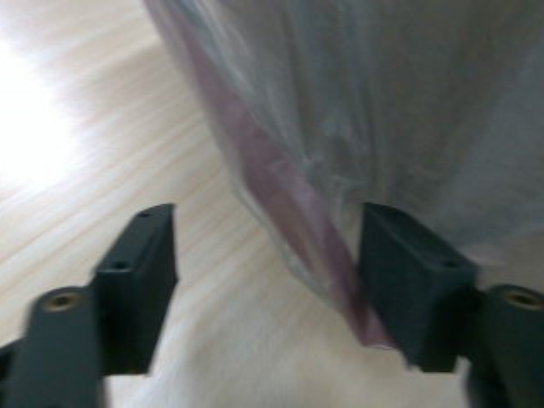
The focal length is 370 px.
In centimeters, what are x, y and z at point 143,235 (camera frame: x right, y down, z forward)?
(-3.0, 0.7, 8.3)

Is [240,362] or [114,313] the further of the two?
[240,362]

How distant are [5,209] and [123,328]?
0.12 meters

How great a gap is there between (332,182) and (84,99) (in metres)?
0.14

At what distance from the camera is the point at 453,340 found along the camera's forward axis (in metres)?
0.07

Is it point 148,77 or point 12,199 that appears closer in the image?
point 12,199

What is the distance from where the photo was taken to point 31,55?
215 millimetres

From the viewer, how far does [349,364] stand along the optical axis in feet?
0.41

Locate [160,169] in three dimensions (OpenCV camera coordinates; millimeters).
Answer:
(-52, -16, 167)

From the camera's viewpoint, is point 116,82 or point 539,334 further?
point 116,82

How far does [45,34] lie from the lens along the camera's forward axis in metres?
0.23

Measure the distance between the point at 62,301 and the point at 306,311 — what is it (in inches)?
3.45

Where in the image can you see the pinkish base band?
(288,196)

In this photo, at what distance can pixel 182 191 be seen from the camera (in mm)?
161

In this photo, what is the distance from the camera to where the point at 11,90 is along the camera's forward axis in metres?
0.20

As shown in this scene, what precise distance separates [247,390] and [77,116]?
157 millimetres

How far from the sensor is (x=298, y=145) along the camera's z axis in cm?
14.5

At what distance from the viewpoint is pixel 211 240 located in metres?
0.15
